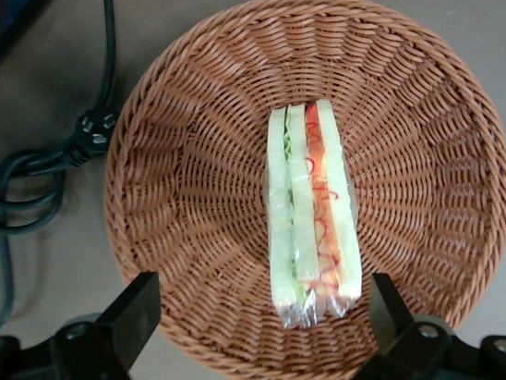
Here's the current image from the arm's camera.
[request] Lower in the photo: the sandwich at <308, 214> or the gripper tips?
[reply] The gripper tips are lower in the photo.
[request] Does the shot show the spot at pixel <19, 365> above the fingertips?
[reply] No.
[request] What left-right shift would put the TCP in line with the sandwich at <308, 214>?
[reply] Should be 2.1 centimeters right.
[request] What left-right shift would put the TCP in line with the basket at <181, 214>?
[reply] Should be 8.1 centimeters left.
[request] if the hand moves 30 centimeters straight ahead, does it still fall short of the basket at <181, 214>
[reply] No
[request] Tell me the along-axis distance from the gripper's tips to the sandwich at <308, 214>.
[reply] Roughly 5.2 centimeters.
